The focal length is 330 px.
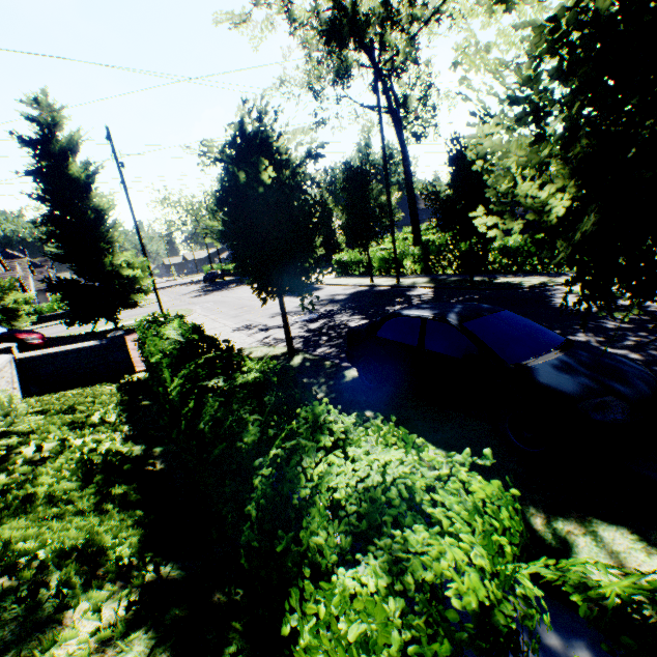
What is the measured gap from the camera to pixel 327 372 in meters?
7.93

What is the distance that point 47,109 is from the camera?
1638cm

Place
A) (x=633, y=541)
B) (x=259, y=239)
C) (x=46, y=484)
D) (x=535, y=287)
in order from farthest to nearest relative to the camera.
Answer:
(x=535, y=287) → (x=259, y=239) → (x=46, y=484) → (x=633, y=541)

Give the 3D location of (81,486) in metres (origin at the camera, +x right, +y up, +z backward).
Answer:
(-2.94, -1.88, -3.93)

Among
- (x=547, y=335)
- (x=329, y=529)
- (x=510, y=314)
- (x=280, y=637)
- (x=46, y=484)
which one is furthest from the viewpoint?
(x=510, y=314)

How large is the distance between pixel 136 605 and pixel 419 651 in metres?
2.24

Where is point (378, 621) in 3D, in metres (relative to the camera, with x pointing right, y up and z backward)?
(0.18, -1.05, -1.19)

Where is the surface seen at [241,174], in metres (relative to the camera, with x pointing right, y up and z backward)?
(-1.73, 3.08, -6.65)

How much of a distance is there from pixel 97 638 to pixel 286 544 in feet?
5.68

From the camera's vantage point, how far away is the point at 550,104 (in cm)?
215

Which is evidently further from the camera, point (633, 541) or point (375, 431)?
point (633, 541)

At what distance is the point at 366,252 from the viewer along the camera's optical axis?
21.5 m

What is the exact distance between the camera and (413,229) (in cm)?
2465

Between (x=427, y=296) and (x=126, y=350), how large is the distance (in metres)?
11.8

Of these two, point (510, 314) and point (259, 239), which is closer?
point (510, 314)

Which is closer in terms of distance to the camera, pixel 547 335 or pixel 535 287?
pixel 547 335

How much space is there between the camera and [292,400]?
10.6 feet

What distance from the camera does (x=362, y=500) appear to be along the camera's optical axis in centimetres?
191

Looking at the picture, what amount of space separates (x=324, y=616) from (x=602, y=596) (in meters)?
1.13

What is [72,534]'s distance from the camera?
3044 millimetres

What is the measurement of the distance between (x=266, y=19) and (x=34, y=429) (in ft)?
84.9

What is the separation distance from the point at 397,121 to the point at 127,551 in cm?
2602

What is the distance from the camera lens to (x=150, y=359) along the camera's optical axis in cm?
612
